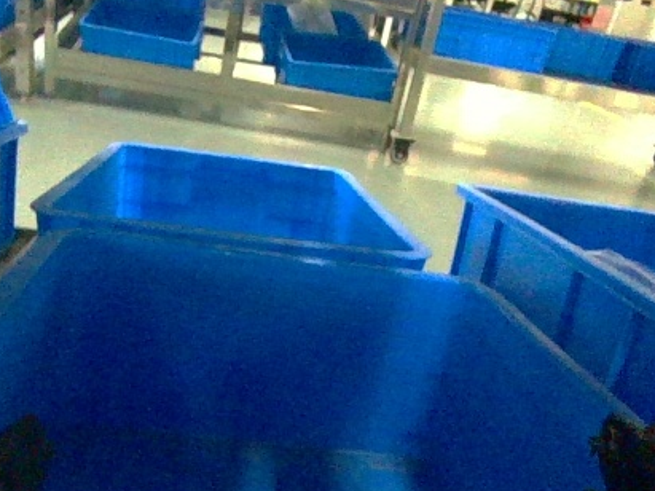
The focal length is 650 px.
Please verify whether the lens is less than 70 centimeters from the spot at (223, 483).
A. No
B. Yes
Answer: B.
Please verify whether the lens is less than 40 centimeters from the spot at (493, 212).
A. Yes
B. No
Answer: B.
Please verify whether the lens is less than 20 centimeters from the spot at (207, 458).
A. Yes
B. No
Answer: B.
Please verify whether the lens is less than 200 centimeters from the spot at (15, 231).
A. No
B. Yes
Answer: B.
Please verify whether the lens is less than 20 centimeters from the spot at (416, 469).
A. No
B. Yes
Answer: A.
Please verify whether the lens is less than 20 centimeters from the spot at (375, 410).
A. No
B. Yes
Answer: A.
